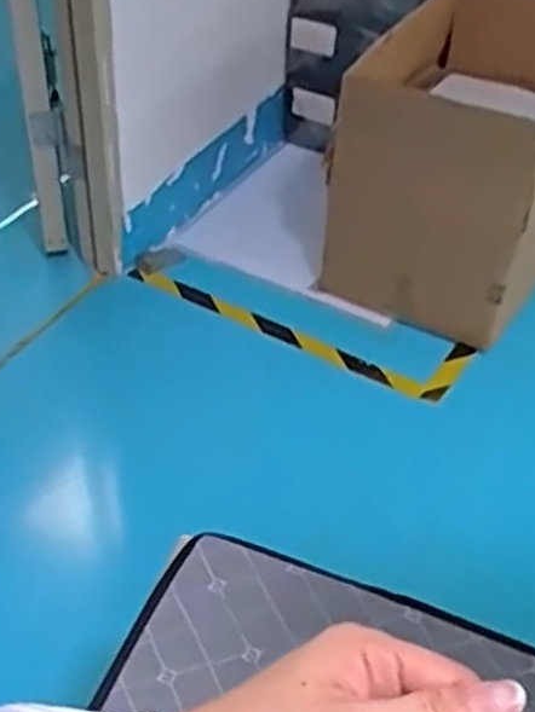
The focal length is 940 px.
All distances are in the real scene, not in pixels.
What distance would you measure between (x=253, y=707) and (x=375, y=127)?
4.530 feet

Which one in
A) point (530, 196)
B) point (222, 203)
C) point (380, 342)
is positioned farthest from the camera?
point (222, 203)

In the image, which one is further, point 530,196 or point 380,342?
point 380,342

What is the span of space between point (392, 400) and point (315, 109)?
655 millimetres

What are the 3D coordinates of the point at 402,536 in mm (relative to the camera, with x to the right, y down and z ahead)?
(321, 443, 2303)

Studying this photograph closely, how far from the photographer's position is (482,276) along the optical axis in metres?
1.599

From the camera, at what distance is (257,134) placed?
2.171 m

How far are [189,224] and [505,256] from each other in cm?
64.5

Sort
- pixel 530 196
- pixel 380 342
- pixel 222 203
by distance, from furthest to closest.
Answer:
pixel 222 203 → pixel 380 342 → pixel 530 196

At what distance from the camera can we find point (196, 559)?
0.797 metres

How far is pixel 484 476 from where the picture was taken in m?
2.294

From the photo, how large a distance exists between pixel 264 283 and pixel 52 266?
1.392ft

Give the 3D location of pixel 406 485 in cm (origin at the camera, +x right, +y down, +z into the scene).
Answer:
(32.6, 31.8, 229.7)

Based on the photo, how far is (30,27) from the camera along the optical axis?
1581mm

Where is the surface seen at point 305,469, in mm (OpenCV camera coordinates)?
(87, 280, 2280)

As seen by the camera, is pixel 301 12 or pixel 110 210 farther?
pixel 301 12

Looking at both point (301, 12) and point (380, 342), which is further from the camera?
point (301, 12)

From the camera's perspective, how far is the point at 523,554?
226.5 cm

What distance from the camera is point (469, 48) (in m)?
1.887

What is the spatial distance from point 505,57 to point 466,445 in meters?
0.862

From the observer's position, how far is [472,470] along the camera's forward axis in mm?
2296

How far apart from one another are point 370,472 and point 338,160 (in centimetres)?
89.3

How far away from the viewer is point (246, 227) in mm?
1978
